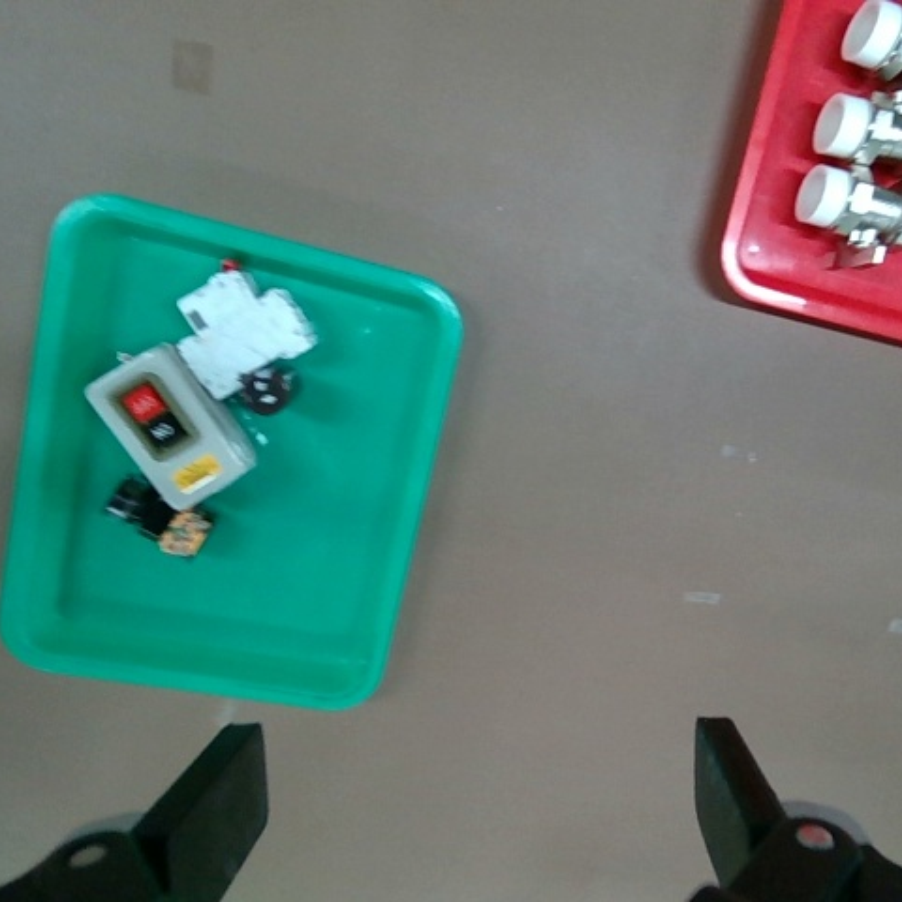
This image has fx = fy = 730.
Q: Do I correct left or right to get aligned with the green tray near column 357, row 489?
A: left
